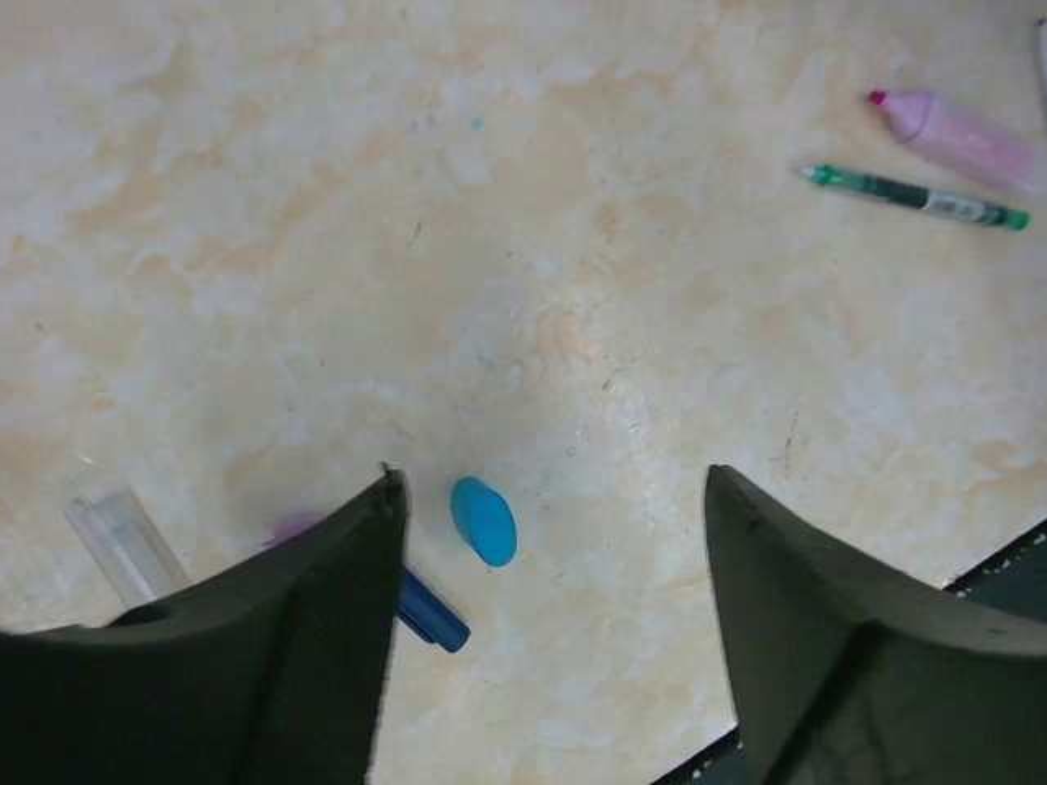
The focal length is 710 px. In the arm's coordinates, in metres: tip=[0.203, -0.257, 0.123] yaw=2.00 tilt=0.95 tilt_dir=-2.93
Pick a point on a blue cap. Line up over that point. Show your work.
Blue cap: pixel (485, 522)
Going straight down, the gripper lands at: (470, 460)
Gap right in the picture ≈ -0.001 m
Gap up in the picture ≈ -0.018 m
Picture right, in the arm's axes = (cos(yaw), sin(yaw)) = (cos(2.00), sin(2.00)) = (-0.416, 0.909)
Picture up, in the arm's axes = (-sin(yaw), cos(yaw)) = (-0.909, -0.416)
Move = gap right * picture right + gap up * picture up = -0.001 * (-0.416, 0.909) + (-0.018) * (-0.909, -0.416) = (0.017, 0.007) m
Target = tip + move = (0.203, -0.257) + (0.017, 0.007) = (0.220, -0.250) m
Distance to move = sqrt(0.017^2 + 0.007^2) = 0.018 m
Lined up before the move (within 0.02 m)? 0.018 < 0.02, so yes
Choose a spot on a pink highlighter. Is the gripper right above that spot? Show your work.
Pink highlighter: pixel (938, 126)
Going straight down, the gripper lands at: (470, 460)
Gap right in the picture ≈ 0.197 m
Gap up in the picture ≈ 0.142 m
Picture right, in the arm's axes = (cos(yaw), sin(yaw)) = (cos(2.00), sin(2.00)) = (-0.416, 0.909)
Picture up, in the arm's axes = (-sin(yaw), cos(yaw)) = (-0.909, -0.416)
Move = gap right * picture right + gap up * picture up = 0.197 * (-0.416, 0.909) + 0.142 * (-0.909, -0.416) = (-0.211, 0.120) m
Target = tip + move = (0.203, -0.257) + (-0.211, 0.120) = (-0.008, -0.137) m
Distance to move = sqrt((-0.211)^2 + 0.120^2) = 0.243 m
Lined up (within 0.02 m)? 0.243 >= 0.02, so no
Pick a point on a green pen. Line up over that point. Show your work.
Green pen: pixel (941, 203)
Going straight down, the gripper lands at: (470, 460)
Gap right in the picture ≈ 0.205 m
Gap up in the picture ≈ 0.111 m
Picture right, in the arm's axes = (cos(yaw), sin(yaw)) = (cos(2.00), sin(2.00)) = (-0.416, 0.909)
Picture up, in the arm's axes = (-sin(yaw), cos(yaw)) = (-0.909, -0.416)
Move = gap right * picture right + gap up * picture up = 0.205 * (-0.416, 0.909) + 0.111 * (-0.909, -0.416) = (-0.186, 0.140) m
Target = tip + move = (0.203, -0.257) + (-0.186, 0.140) = (0.017, -0.117) m
Distance to move = sqrt((-0.186)^2 + 0.140^2) = 0.233 m
Lined up before the move (within 0.02 m)? 0.233 >= 0.02, so no
